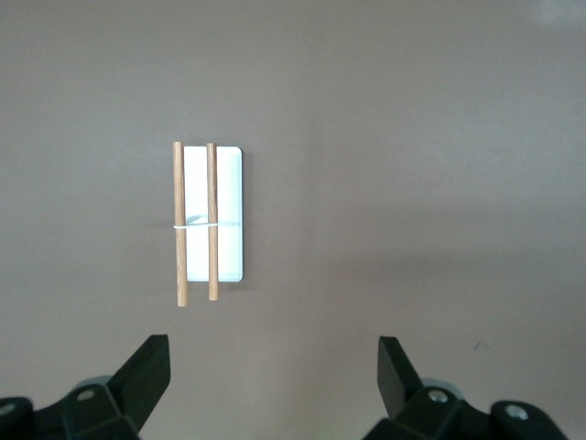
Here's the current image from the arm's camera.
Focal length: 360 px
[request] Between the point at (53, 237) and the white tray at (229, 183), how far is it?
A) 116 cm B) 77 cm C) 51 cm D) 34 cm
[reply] D
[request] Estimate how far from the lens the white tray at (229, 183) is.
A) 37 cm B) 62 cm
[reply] B
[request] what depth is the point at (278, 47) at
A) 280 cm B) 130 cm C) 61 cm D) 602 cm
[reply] C
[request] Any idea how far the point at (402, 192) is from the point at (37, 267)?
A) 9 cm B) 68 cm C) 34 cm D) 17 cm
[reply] B
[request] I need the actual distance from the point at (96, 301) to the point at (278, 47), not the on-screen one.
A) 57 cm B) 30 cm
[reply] A
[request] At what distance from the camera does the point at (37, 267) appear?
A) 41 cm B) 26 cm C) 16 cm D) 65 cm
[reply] D
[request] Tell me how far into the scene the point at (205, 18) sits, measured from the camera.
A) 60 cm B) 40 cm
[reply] A
